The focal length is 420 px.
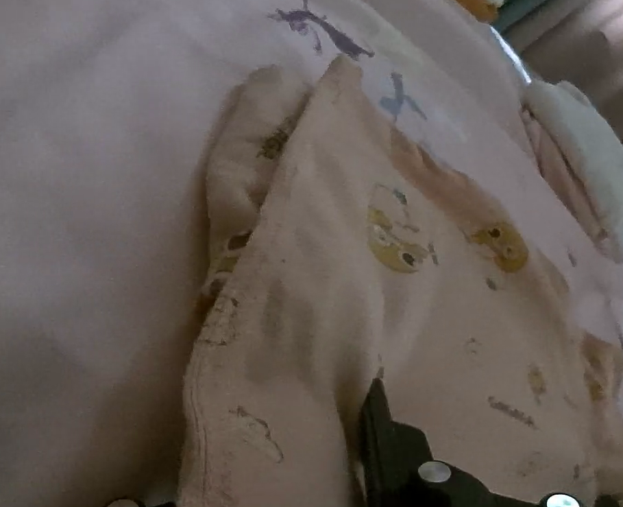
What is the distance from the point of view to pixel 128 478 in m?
0.07

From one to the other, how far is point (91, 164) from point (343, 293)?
3.09 inches

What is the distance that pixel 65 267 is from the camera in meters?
0.09

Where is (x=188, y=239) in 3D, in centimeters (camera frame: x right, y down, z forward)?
(-3.5, -0.4, 11.7)

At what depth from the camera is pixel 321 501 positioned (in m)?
0.07

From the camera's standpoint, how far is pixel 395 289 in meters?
0.14

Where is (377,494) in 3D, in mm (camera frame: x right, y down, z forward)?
(11, 42, 66)

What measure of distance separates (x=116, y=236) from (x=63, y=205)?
17 mm

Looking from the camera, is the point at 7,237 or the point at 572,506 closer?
the point at 572,506

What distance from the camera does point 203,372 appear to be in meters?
0.08

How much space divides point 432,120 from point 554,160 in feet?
0.98

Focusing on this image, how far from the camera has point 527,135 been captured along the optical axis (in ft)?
1.72

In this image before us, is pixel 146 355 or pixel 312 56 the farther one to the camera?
pixel 312 56

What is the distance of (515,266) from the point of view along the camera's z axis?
0.21 m

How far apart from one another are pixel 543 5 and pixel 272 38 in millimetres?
1244

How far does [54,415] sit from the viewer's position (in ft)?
0.23
